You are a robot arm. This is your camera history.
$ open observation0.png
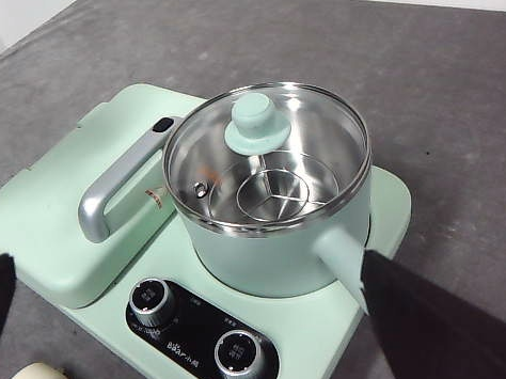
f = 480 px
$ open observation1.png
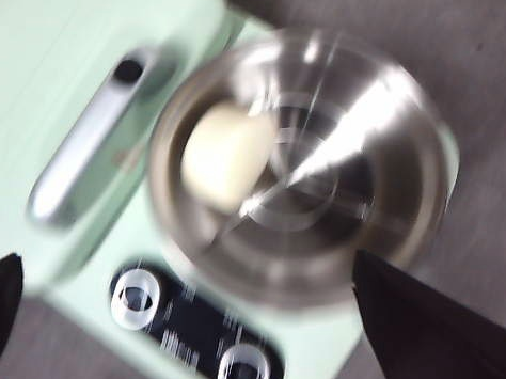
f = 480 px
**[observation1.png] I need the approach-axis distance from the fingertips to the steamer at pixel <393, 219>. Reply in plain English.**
The gripper's remaining advance to be level with the steamer at pixel <393, 219> is 12.6 centimeters.

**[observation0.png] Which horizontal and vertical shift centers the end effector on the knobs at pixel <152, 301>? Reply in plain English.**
For a straight-on approach to the knobs at pixel <152, 301>, shift the end effector 2.8 centimeters to the left and 17.0 centimeters down.

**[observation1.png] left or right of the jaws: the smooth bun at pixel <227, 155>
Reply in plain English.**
The side of the gripper that the smooth bun at pixel <227, 155> is on is the right.

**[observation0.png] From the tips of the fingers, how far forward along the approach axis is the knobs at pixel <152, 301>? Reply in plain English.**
The forward distance from the fingertips along the tool axis to the knobs at pixel <152, 301> is 20.1 centimeters.

